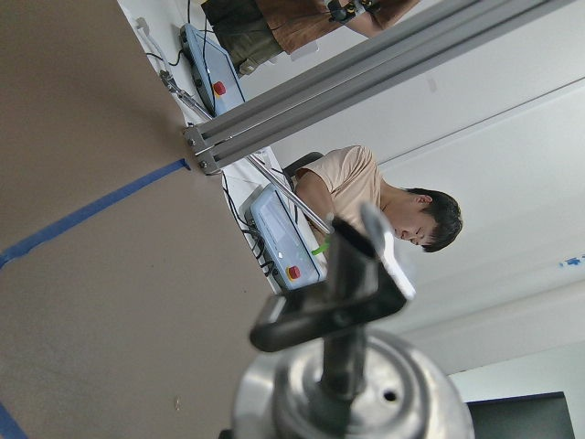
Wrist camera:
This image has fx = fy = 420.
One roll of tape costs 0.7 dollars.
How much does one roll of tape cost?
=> 0.7 dollars
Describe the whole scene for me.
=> The view is tilted sideways, with a brown work surface marked with blue tape on the left and a pale wall on the right. A metal post crosses the upper part, and beyond the surface are two light blue devices with red buttons. A dark-haired person in a light shirt is looking down nearby, and another person is partly visible at the top.
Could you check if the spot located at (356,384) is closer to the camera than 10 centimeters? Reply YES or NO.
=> NO
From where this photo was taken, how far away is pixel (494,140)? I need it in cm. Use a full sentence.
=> Seen from the camera, pixel (494,140) lies at a depth of 231.5 centimeters.
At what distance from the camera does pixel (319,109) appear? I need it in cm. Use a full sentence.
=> The estimated depth of pixel (319,109) from the camera is 50.8 centimeters.
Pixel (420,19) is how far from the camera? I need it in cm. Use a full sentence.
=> Pixel (420,19) has a depth from the camera of 46.4 centimeters.
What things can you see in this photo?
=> There is a brown tabletop with blue tape, a metal frame post, two light blue devices with red buttons, cables, two people, a dark screen-like panel and part of a robot's metal wrist and gripper.
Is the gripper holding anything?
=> No, the gripper doesn't appear to be holding anything.
